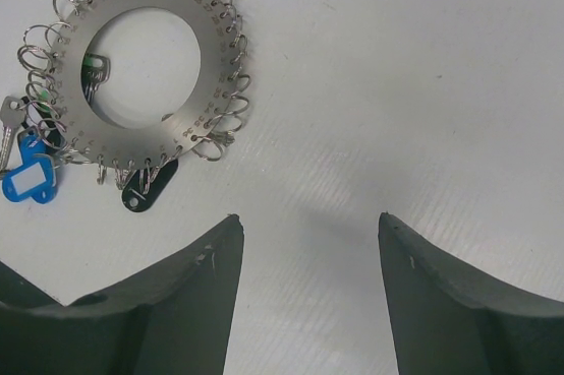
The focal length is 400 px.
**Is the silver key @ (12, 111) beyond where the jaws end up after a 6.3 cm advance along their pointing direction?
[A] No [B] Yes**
[B]

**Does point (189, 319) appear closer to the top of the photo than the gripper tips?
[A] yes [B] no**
[B]

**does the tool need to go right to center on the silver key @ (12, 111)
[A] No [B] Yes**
[A]

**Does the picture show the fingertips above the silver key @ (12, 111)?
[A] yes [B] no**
[B]

